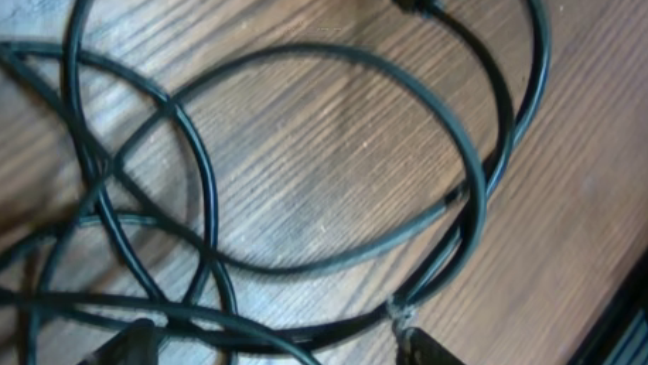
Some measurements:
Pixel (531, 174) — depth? About 28.8 cm.
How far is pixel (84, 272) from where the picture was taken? About 15.3 cm.
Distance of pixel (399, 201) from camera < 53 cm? Yes.
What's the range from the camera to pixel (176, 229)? About 16.8 cm.
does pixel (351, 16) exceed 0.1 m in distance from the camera Yes.
